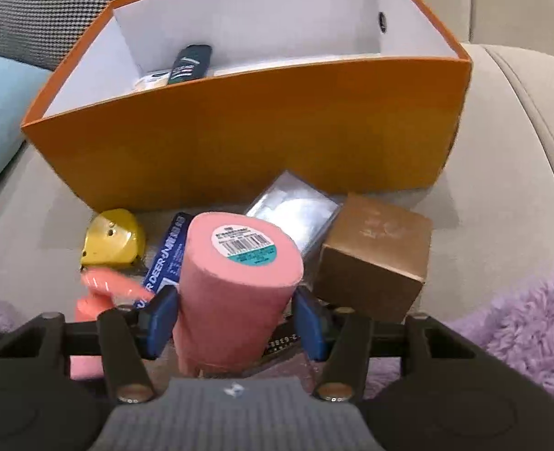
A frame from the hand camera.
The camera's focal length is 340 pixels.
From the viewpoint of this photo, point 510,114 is 267 millimeters away.
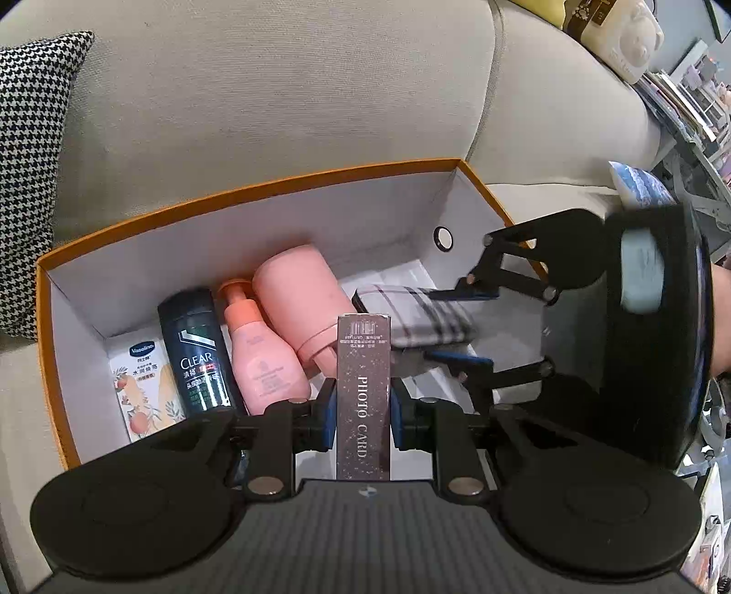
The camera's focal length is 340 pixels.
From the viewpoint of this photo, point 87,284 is 143 millimeters away.
